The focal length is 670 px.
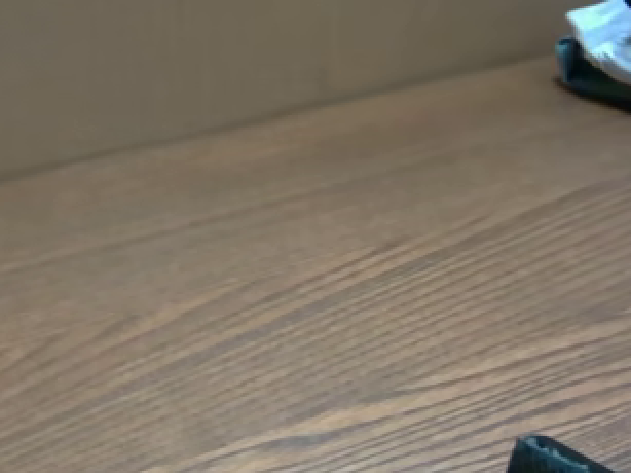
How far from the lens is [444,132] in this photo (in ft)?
2.047

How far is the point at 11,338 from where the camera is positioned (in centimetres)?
37.9

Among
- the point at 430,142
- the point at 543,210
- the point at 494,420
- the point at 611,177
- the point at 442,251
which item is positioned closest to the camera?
the point at 494,420

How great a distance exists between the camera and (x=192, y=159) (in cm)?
58.9

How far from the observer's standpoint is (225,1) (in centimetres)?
58.2

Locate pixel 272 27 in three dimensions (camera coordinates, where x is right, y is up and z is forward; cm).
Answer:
(-4.1, 19.3, 61.8)

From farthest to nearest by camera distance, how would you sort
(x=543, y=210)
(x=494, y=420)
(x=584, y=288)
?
(x=543, y=210) > (x=584, y=288) > (x=494, y=420)

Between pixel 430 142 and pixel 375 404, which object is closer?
pixel 375 404

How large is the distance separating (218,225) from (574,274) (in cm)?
23.3

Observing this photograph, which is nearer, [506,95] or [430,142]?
[430,142]

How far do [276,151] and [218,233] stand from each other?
0.145 metres

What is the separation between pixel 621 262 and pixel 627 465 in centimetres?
16.3

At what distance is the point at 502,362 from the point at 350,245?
0.440 feet

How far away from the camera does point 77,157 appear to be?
592 millimetres

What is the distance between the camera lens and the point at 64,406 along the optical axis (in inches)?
13.07

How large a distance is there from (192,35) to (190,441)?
39.0cm

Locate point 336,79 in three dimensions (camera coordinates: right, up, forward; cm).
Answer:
(1.8, 15.8, 68.2)

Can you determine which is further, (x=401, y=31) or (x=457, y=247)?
(x=401, y=31)

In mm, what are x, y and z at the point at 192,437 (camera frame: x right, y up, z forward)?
(-60, -96, 317)

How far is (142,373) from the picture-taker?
1.164ft

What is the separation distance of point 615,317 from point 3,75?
474mm

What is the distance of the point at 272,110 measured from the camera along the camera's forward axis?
2.179 ft

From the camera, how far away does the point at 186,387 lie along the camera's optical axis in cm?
34.6
